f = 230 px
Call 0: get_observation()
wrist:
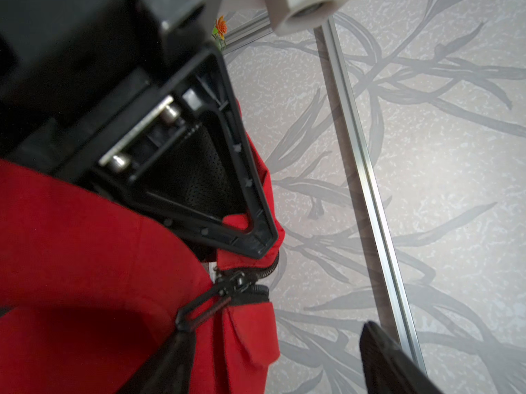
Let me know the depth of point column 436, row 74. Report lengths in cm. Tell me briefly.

Depth: 47.8 centimeters.

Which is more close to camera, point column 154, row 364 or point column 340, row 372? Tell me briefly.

Pretty sure it's point column 154, row 364.

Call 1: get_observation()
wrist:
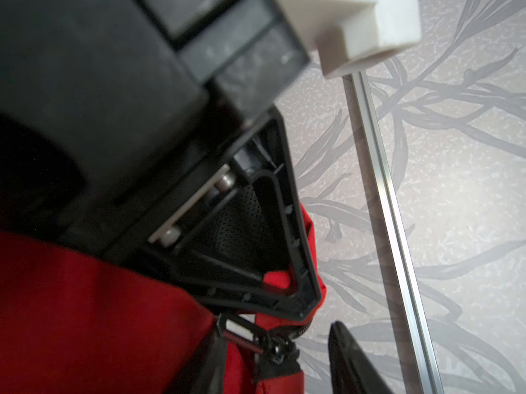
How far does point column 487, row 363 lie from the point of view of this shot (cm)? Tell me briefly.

Depth: 35.8 centimeters.

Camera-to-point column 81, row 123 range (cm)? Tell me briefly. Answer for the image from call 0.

Close to 6.6 centimeters.

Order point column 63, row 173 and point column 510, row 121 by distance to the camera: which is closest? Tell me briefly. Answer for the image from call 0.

Pretty sure it's point column 63, row 173.

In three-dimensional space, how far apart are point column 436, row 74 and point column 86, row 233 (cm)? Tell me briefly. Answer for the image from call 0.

Estimated: 64.2 centimeters.

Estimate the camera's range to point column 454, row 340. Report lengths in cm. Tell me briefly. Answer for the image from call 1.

38.3 centimeters.

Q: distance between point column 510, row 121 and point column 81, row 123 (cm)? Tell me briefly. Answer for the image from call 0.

About 63.4 centimeters.

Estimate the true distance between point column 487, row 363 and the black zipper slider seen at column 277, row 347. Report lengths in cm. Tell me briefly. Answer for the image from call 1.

About 48.9 centimeters, straight-line.

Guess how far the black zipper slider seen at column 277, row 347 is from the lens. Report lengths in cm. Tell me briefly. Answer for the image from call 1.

Roughly 9.8 centimeters from the viewpoint.

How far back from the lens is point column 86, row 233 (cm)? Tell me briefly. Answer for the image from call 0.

Looks like 6.6 centimeters.

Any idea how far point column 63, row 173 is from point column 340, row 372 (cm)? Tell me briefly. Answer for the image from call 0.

Somewhere around 54.8 centimeters.

